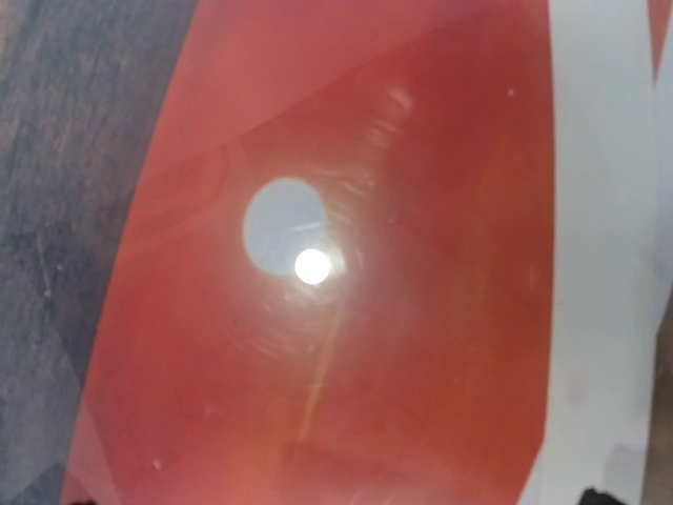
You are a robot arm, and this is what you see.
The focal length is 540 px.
Depth comparison of the point at (451, 440) and the point at (198, 165): the farther is the point at (198, 165).
Between the point at (612, 488) and the point at (205, 462), the greater distance from the camera belongs to the point at (205, 462).
Of the point at (184, 241) and the point at (579, 77), the camera is farther from the point at (184, 241).
The range from the camera to the point at (322, 88) is 14 cm.
distance from the point at (612, 488) to the point at (205, 462) is roughly 11 cm
